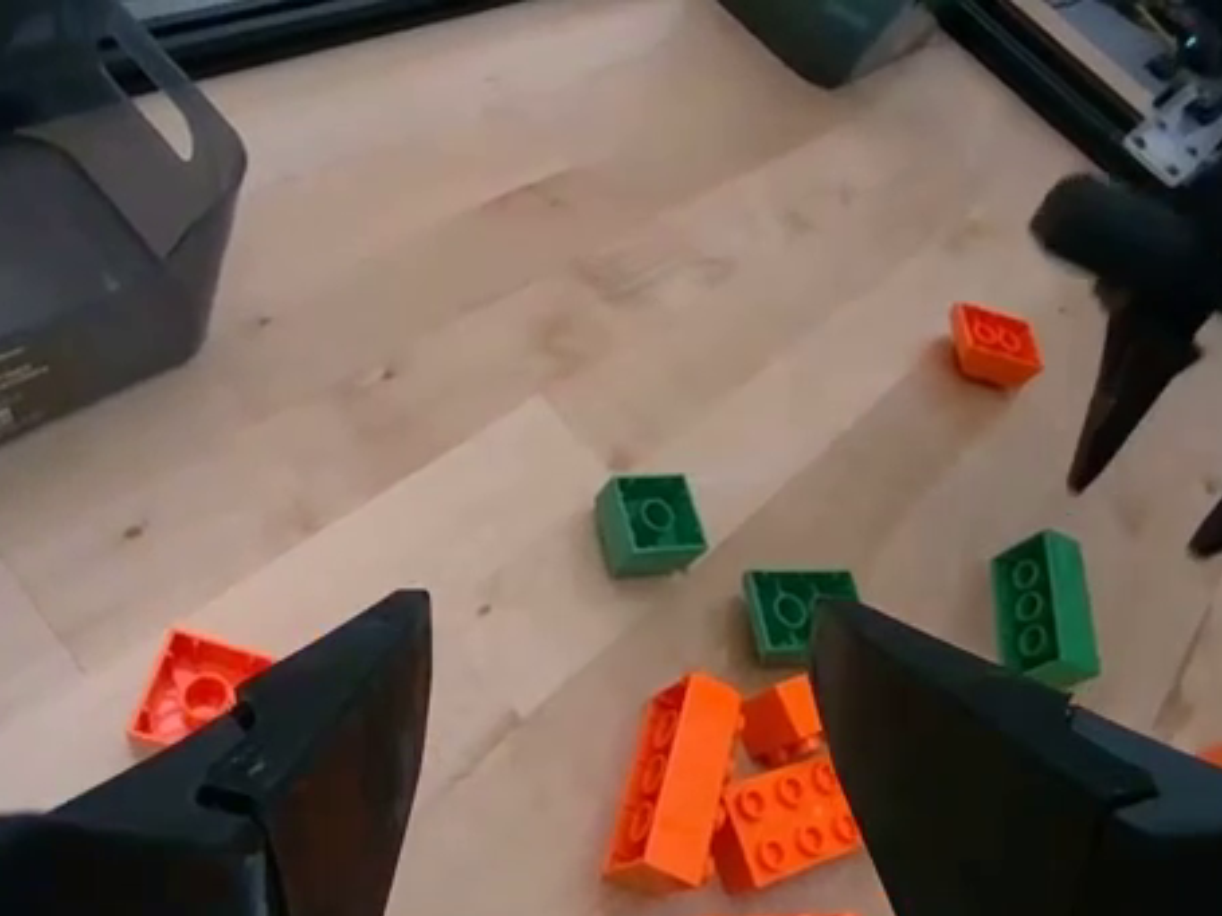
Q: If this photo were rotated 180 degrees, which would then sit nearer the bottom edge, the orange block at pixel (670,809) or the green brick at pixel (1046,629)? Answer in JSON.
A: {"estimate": "the green brick"}
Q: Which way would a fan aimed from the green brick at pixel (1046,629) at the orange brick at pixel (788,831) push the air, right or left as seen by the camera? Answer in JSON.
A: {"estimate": "left"}
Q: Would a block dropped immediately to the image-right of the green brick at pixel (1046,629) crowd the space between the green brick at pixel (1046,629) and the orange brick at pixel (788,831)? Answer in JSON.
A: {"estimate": "no"}
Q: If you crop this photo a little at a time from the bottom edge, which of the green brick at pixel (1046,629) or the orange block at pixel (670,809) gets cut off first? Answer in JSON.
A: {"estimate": "the orange block"}
